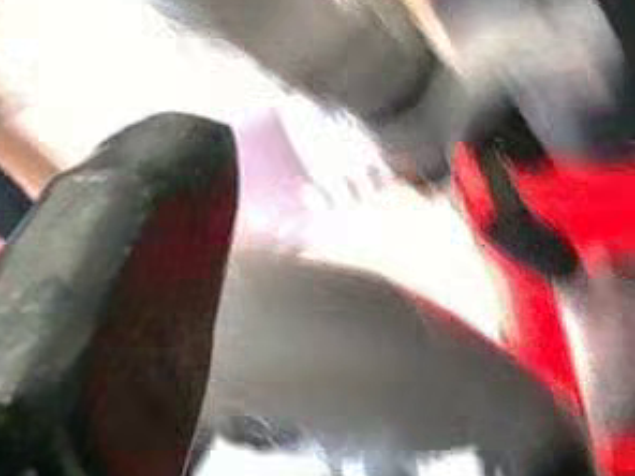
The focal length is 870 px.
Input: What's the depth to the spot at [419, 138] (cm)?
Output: 40.5 centimeters
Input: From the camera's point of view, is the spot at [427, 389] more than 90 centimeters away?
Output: no
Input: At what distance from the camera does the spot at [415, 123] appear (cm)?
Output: 39.7 centimeters
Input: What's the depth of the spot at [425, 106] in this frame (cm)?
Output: 39.3 centimeters
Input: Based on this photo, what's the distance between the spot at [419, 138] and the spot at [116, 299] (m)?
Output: 0.348 meters
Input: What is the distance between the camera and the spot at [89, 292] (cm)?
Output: 6.6 centimeters
